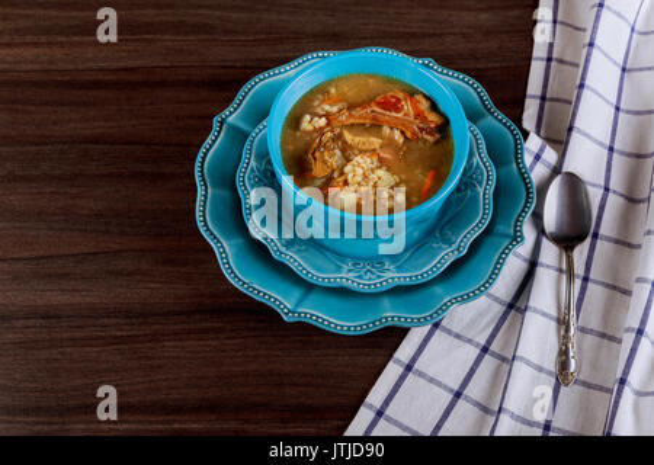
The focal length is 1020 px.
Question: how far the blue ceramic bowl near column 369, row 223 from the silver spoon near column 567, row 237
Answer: 7.1 in

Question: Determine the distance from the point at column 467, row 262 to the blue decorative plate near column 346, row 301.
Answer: 3.9 in

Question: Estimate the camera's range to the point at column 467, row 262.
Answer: 31.1 in

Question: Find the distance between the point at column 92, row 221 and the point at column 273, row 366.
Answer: 7.7 in

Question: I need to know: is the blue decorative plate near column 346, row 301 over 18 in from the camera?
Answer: yes

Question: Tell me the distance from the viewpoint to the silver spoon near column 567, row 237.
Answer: 32.6 in

